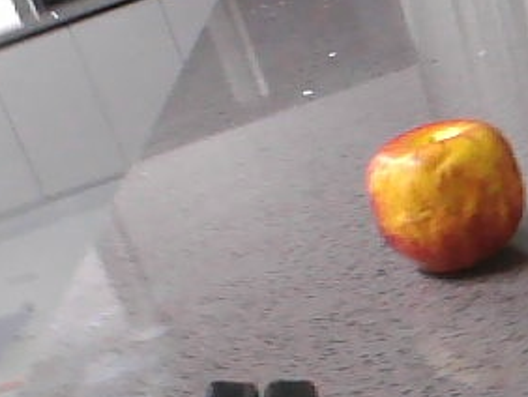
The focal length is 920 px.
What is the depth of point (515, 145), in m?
0.574
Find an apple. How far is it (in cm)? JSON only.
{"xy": [444, 182], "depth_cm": 41.2}
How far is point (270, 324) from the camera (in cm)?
46.0
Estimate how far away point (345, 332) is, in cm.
42.3
